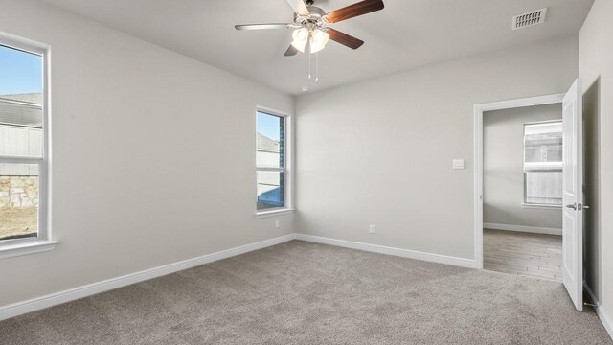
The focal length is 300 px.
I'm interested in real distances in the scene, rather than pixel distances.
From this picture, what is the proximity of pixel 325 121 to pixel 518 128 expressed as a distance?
4.09 meters

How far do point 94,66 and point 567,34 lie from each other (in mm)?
4762

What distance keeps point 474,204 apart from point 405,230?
3.13 feet

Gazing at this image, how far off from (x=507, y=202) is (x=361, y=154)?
3813mm

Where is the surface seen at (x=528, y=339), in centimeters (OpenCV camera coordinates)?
(156, 117, 213)

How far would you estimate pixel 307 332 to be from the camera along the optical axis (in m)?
2.22

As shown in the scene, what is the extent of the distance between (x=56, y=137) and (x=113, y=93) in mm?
662

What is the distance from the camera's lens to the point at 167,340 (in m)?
2.11

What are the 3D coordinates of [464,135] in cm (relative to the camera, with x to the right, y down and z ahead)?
(196, -46, 377)

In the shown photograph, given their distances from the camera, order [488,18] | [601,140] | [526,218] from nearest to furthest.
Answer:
[601,140], [488,18], [526,218]

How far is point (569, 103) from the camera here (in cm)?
279

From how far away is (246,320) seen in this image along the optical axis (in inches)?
94.7

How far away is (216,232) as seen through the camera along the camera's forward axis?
409 cm

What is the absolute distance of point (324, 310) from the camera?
2.58 metres

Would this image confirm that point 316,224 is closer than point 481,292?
No

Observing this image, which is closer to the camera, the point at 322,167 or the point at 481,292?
the point at 481,292

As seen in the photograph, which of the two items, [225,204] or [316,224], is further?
[316,224]

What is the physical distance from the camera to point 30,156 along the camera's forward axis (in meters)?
2.59

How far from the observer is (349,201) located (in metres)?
4.79

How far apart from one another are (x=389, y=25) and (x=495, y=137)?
4.67 m

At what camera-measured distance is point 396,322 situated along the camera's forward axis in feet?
7.75

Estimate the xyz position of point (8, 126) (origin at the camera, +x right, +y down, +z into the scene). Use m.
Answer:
(-2.46, -0.38, 2.50)

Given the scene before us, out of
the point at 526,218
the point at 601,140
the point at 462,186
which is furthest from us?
the point at 526,218
